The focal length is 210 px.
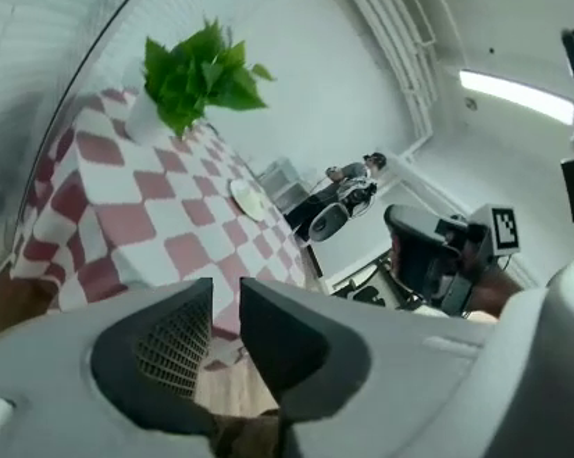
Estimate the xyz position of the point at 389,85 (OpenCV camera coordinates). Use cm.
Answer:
(171.5, -207.6, 272.3)

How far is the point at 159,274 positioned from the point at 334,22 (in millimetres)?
3176

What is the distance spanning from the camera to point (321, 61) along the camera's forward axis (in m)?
2.195

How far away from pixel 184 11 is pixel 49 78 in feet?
1.484

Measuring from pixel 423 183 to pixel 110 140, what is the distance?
353.0 cm

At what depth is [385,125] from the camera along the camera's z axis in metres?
3.196

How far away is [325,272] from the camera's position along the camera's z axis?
370.3cm

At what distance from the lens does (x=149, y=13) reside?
21.0 cm

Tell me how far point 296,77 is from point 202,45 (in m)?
2.608

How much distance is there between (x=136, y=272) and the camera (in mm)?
223

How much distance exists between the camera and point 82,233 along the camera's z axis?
0.703ft

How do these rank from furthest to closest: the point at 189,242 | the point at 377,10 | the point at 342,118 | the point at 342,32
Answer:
the point at 342,118, the point at 342,32, the point at 377,10, the point at 189,242

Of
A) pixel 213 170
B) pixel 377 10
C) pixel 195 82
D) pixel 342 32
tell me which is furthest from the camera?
pixel 342 32

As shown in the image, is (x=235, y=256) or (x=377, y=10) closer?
(x=235, y=256)

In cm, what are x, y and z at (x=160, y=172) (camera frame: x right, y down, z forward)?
(-25.1, -10.6, 35.6)

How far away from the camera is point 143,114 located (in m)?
0.281

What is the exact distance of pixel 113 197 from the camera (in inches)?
9.13

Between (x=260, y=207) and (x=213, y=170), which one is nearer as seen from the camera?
(x=213, y=170)

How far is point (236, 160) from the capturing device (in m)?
0.834

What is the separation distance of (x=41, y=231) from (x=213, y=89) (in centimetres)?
38.7

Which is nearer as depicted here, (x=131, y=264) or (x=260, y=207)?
(x=131, y=264)

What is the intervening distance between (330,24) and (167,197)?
3008 mm

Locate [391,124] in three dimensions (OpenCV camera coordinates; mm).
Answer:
(1835, -1648, 3209)
